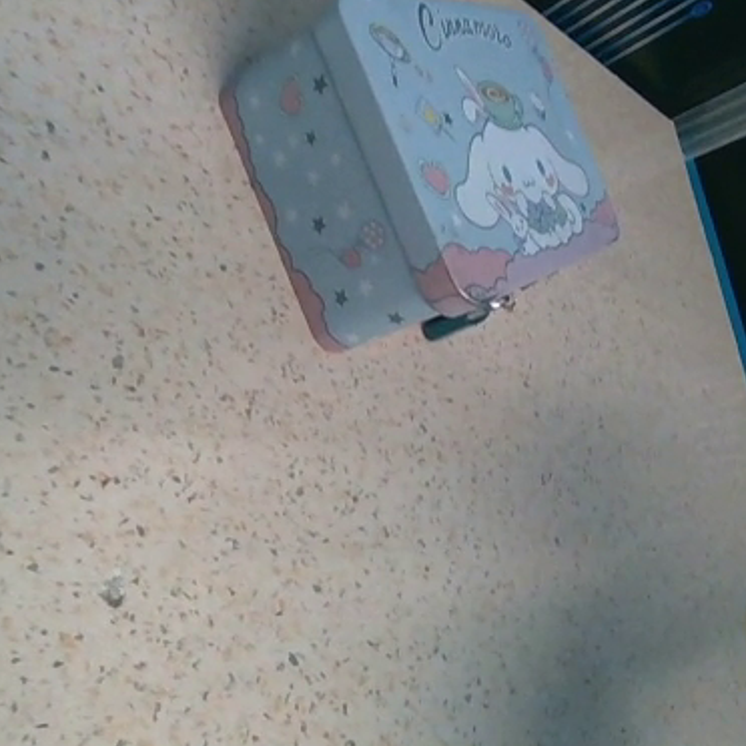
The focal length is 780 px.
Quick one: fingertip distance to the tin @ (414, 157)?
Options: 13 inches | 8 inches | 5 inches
8 inches
